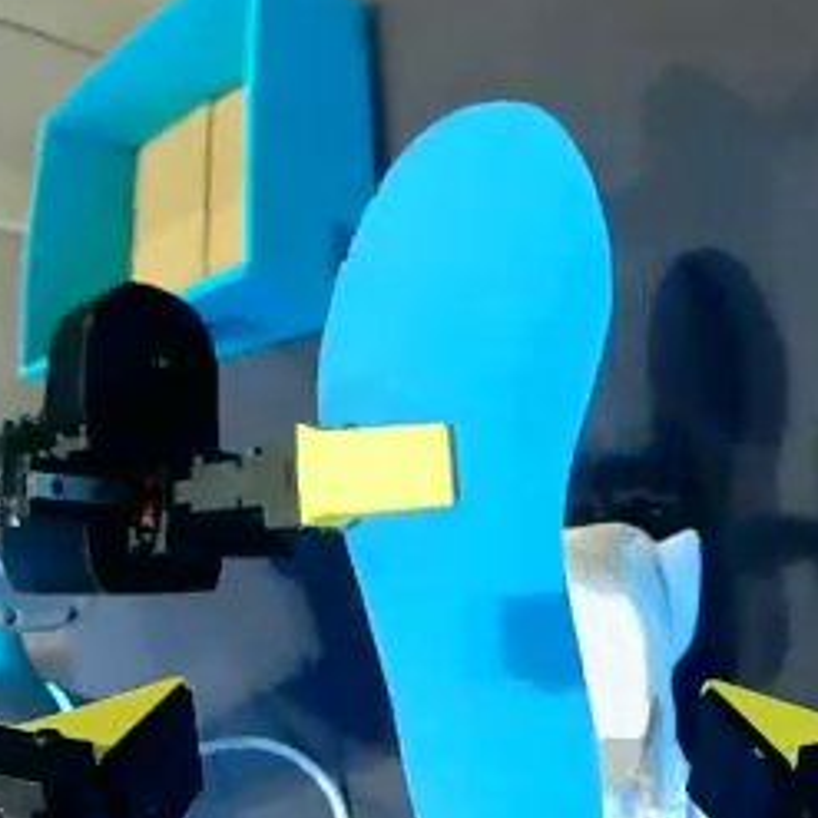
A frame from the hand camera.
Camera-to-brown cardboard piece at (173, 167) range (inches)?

The distance from the camera to the brown cardboard piece at (173, 167) is 27.2 in.

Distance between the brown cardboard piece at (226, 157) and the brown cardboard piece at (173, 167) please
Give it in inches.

The segment joining the brown cardboard piece at (226, 157) and the brown cardboard piece at (173, 167) has a length of 3.8 in.

